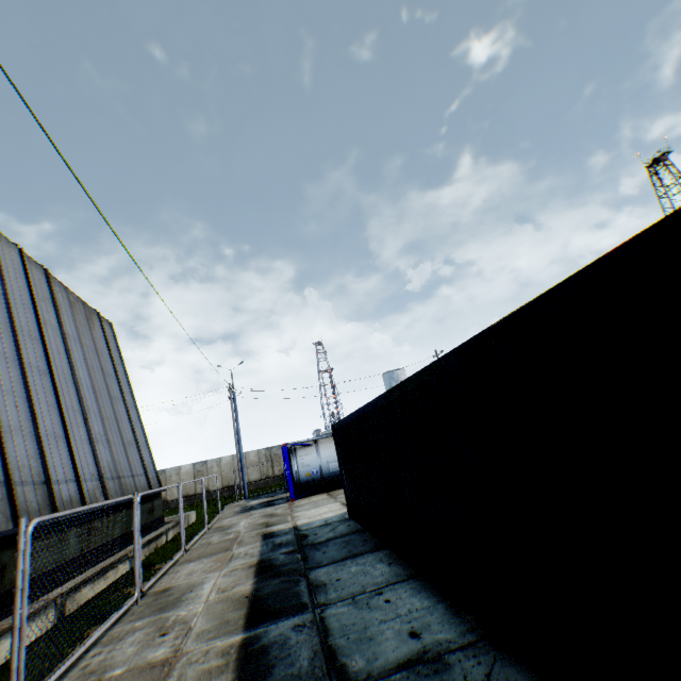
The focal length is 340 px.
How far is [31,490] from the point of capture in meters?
8.41

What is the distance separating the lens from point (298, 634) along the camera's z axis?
4.57 metres

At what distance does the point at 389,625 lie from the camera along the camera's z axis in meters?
4.32

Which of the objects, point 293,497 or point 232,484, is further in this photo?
point 232,484

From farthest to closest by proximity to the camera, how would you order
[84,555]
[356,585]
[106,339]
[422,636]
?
[106,339] → [84,555] → [356,585] → [422,636]

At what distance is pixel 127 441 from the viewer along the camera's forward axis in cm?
1519

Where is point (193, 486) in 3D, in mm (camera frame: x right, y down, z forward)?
(-13918, 13817, 32156)

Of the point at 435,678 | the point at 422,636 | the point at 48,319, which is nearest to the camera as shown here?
the point at 435,678

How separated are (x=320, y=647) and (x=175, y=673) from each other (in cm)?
191

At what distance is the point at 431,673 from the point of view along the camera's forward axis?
10.9ft

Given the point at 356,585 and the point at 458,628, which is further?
the point at 356,585

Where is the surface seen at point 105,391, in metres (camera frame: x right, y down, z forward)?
(-10.34, 2.23, 15.01)

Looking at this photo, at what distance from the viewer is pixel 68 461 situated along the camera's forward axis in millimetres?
10367

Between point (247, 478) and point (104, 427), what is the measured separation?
22.0 m

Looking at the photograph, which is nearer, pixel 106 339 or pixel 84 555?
pixel 84 555

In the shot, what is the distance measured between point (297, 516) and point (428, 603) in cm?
980

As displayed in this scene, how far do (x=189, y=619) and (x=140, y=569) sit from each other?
2498 mm

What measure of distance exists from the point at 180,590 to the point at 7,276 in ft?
36.1

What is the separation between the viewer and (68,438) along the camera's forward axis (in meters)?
10.7

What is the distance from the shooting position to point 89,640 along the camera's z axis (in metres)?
5.41

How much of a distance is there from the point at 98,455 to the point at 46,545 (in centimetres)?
397

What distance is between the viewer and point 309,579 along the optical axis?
649 cm

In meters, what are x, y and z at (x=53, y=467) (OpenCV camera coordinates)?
(-8.06, 3.57, 9.57)
